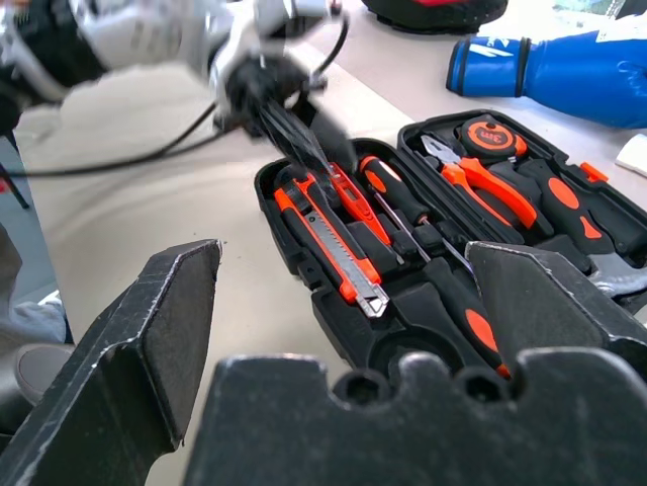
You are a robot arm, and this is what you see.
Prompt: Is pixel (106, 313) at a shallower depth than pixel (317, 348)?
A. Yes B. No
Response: A

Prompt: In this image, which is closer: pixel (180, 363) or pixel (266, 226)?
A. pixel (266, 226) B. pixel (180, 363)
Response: B

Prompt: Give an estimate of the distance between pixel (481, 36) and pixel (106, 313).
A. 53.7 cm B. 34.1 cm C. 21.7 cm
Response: A

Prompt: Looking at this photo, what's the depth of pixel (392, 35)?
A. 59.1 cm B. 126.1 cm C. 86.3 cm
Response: A

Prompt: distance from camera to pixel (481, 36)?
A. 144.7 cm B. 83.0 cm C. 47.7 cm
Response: C

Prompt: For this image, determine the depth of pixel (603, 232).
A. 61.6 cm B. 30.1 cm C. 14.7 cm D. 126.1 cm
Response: B

